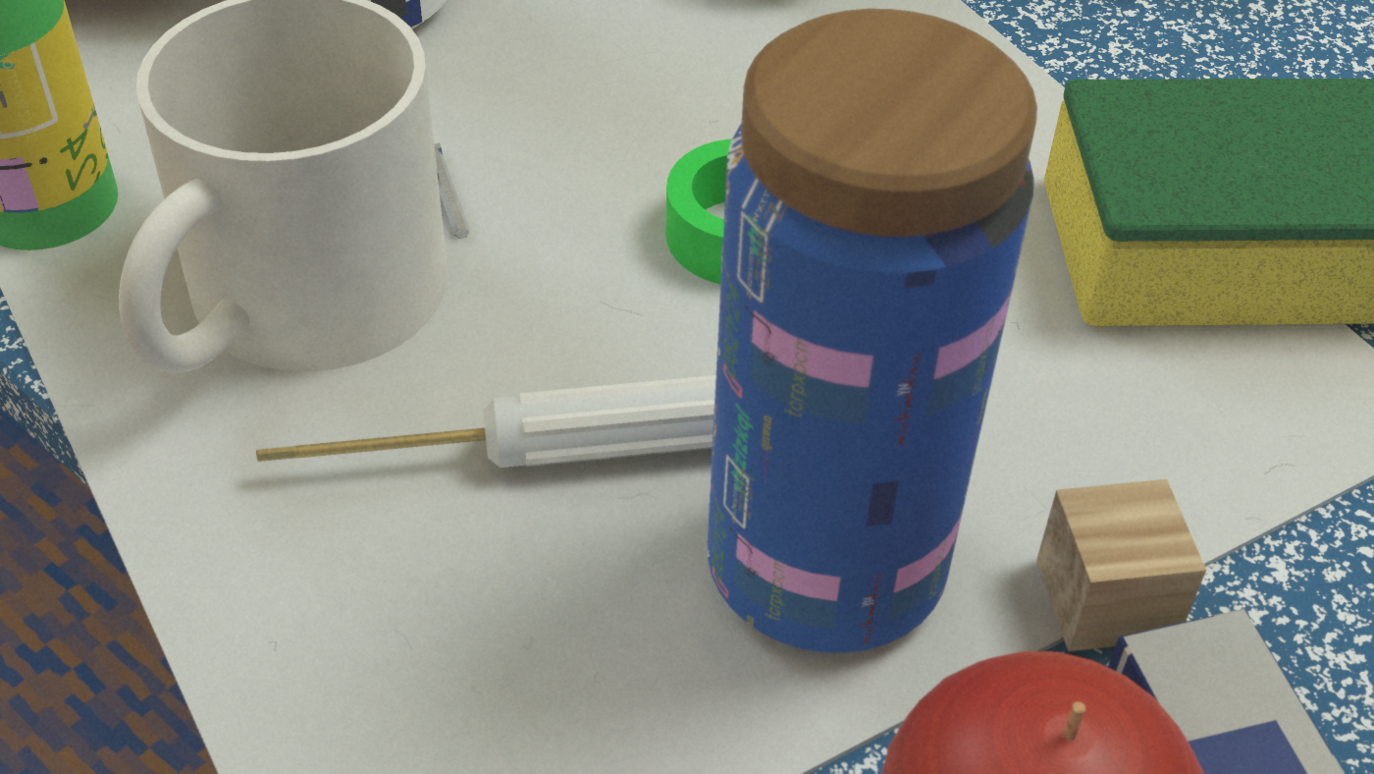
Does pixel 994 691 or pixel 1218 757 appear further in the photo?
pixel 1218 757

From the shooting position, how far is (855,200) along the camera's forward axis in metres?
0.314

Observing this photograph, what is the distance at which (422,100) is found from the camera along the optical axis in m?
0.454

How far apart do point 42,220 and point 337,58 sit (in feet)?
0.338

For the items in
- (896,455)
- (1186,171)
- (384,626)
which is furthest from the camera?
(1186,171)

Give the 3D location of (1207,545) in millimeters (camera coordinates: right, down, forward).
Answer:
(137, 42, 448)

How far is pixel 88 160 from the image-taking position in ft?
1.666

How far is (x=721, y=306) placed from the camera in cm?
36.7

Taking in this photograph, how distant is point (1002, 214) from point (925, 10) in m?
0.301

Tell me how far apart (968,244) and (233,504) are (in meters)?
0.221

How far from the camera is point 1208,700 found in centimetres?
38.9

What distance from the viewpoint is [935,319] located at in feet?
1.096

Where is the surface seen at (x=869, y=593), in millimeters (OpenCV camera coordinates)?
(43, 48, 398)

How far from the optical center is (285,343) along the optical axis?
0.475m

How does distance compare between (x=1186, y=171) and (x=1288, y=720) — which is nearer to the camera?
(x=1288, y=720)

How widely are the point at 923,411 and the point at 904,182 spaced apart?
61 millimetres

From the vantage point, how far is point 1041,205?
540 millimetres
